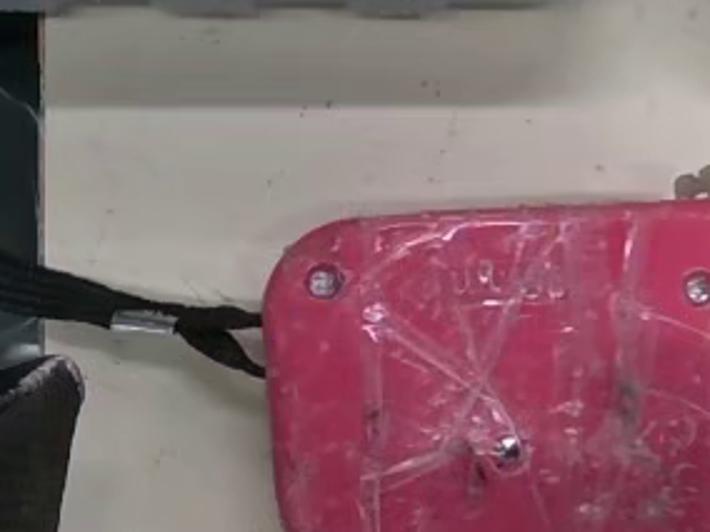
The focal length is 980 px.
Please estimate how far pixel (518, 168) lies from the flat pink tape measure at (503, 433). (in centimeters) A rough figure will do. 4 cm
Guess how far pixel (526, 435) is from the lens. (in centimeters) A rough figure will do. 11 cm
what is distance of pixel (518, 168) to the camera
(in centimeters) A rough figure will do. 14 cm
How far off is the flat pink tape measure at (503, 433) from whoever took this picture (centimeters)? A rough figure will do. 11 cm
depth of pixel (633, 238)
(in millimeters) 115 mm
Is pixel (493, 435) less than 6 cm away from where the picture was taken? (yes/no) No
